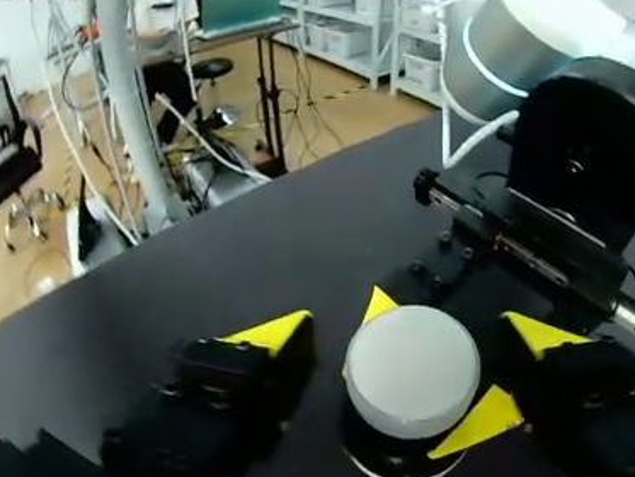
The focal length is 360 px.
Query: how much further back is the point at [239, 77] compared to the point at [320, 278]
Report lengths in centimetres.
Result: 242.1
Query: Range to the point at [194, 297], in centimetres?
Result: 36.8
Query: Determine whether the point at [477, 454] is positioned farther from the camera than the point at [409, 166]. Write 1 for yes and 0 for no.
Result: 0
Query: Checking: how far is the point at [239, 77] from the point at [477, 454], in centimetres?
Result: 308.3
Query: camera distance: the point at [487, 133] less than the point at [320, 60]? Write 1 for yes and 0 for no.
Result: 1
Query: How far would I have to move to get from the point at [409, 166] to the point at [487, 133] in a straight line, in centimetres?
Result: 23.2
